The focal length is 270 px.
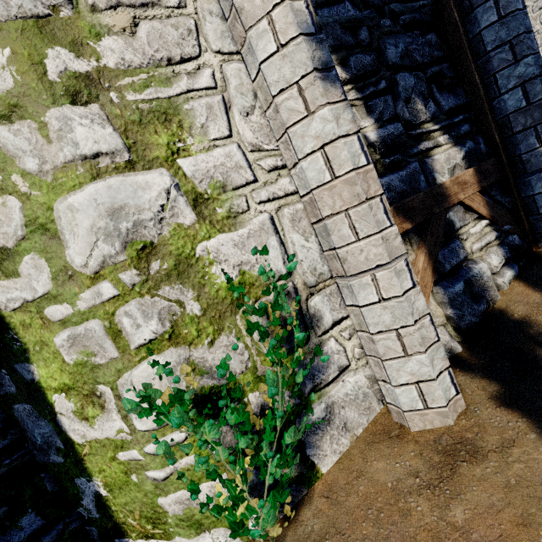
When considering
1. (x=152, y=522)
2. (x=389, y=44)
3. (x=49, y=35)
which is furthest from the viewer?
(x=389, y=44)

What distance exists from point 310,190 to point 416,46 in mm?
2595

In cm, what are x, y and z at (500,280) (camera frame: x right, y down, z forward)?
(263, 11, 310)

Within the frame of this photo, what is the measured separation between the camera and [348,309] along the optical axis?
235cm

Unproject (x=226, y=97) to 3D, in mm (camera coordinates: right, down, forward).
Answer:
(-371, -1445, 2262)

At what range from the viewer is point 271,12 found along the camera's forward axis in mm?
1878

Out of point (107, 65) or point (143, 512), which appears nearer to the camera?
point (107, 65)

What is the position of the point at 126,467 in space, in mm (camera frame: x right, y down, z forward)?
(-1178, 1606, 2211)

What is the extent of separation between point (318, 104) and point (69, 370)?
275cm

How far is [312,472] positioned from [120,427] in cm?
163

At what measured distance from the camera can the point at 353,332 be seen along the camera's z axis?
2.59 meters

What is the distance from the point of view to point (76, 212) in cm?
187

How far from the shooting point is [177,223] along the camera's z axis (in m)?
2.05

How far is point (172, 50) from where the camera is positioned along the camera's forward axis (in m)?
2.12

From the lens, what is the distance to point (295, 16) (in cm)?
186

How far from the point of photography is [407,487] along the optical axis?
6.41 ft

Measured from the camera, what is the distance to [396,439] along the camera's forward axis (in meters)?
2.31

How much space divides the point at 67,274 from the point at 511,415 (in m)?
3.40

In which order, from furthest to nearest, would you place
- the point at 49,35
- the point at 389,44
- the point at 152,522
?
the point at 389,44 → the point at 152,522 → the point at 49,35

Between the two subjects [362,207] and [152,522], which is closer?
[362,207]

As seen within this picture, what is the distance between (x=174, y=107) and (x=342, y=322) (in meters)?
2.30

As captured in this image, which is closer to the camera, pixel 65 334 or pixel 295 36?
pixel 295 36

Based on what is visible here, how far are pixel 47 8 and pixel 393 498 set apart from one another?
13.6 feet
